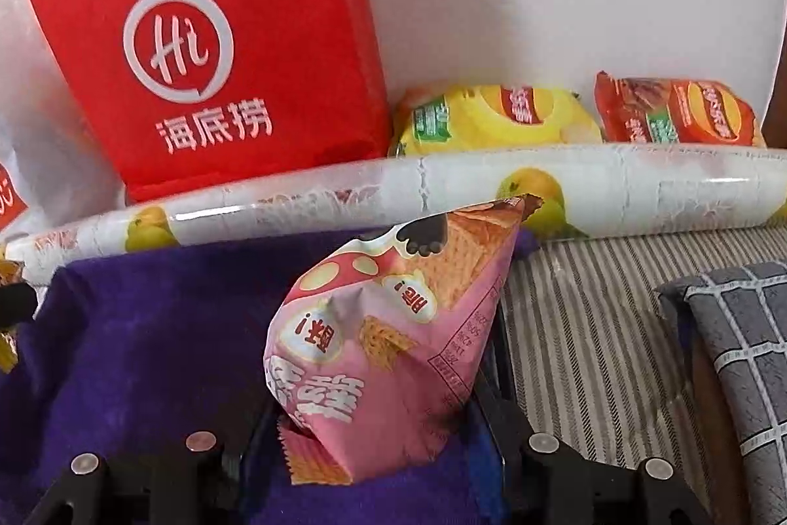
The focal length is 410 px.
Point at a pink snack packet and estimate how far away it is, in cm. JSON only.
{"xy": [391, 334], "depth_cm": 8.9}
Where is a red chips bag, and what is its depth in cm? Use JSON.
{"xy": [679, 111], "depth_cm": 25.2}
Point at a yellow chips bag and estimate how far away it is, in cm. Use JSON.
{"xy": [496, 118], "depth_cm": 27.4}
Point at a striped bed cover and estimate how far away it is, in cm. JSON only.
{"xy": [594, 314], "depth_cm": 20.7}
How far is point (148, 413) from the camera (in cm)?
20.3
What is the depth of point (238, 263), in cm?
24.8
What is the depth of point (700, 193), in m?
0.196
